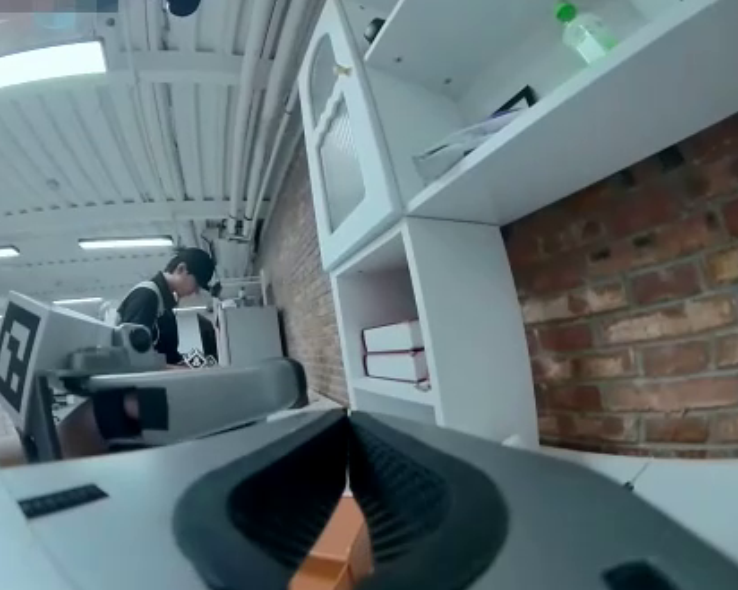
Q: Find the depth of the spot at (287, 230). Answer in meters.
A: Looks like 2.155 meters.
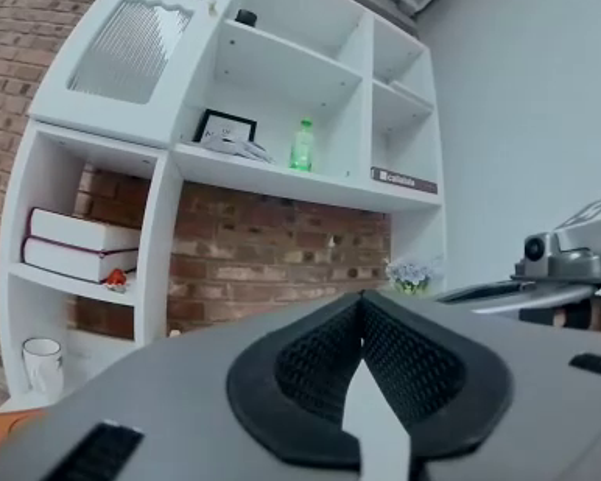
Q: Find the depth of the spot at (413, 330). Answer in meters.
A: Looks like 0.074 meters.
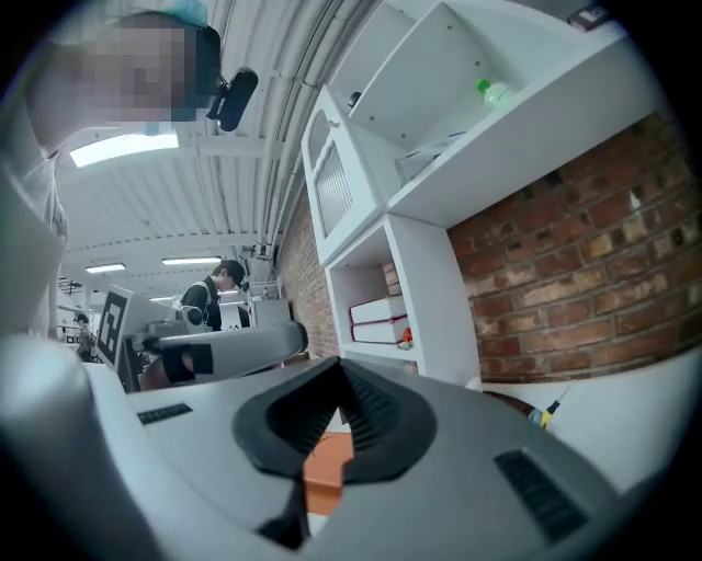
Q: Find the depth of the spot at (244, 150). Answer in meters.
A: Looks like 1.185 meters.
